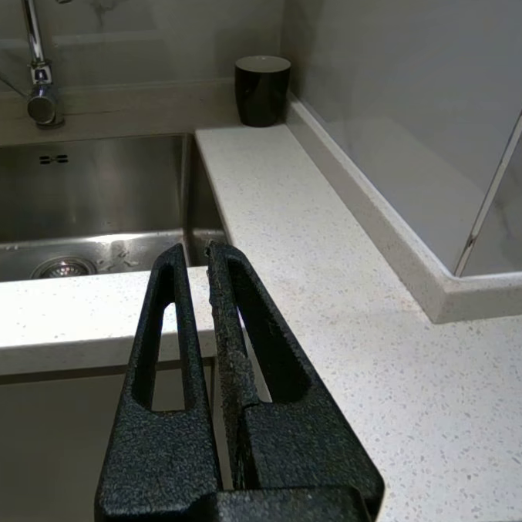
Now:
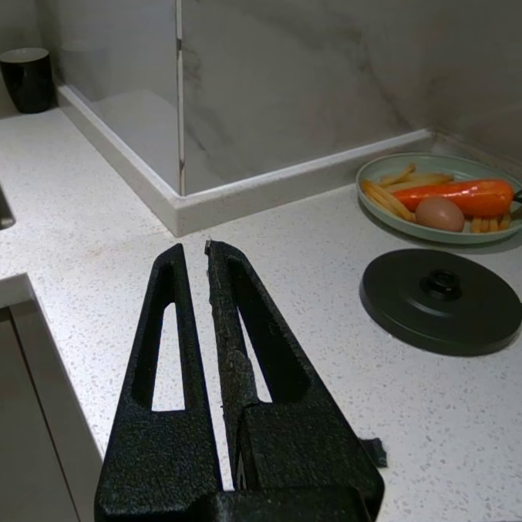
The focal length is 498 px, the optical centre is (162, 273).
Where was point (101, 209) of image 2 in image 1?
[337, 263]
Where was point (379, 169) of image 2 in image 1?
out of view
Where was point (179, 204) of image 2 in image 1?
[451, 287]
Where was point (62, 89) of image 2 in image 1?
[296, 105]
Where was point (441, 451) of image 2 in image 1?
out of view
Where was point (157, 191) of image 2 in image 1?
[419, 261]
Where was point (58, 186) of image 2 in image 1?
[286, 223]
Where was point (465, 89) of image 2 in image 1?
out of view
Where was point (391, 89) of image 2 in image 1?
out of view
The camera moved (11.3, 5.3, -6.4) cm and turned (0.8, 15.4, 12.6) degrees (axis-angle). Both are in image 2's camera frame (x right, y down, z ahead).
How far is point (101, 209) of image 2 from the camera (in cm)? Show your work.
Match in image 1: (337, 263)
Lens distortion: small
Without the rotation = (337, 263) rotated by (-0.8, -15.4, -12.6) degrees = (192, 249)
Disparity in x = 192 - 101 = 91 px
Pixels from centre = 192 - 162 = 30 px
Depth = (focal length * move right - pixels from centre * move ahead) / disparity = (498 * 11.3 - 30 * (-6.4)) / 91 = (5627.4 - (-192)) / 91 = 5819.4 / 91 = 63.9 cm
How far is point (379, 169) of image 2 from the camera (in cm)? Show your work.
Match in image 1: out of view, so can't triangulate
Depth by eye ≈ 64.3 cm
